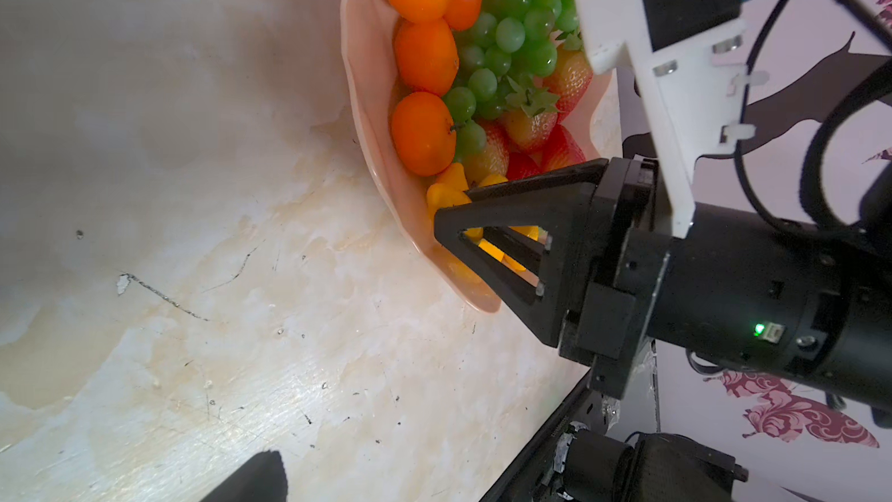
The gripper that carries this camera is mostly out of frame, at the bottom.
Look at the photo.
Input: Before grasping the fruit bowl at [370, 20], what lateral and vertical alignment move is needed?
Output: 4.3 cm to the left / 10.0 cm up
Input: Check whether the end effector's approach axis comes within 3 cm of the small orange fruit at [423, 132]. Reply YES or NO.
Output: NO
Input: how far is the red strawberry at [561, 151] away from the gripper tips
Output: Approximately 23.7 cm
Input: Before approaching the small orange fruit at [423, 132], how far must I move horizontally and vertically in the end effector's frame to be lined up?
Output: 1.9 cm to the left / 5.1 cm up
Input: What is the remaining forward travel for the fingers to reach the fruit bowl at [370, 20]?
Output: Approximately 15.3 cm
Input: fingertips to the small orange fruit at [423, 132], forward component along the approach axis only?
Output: Approximately 15.3 cm
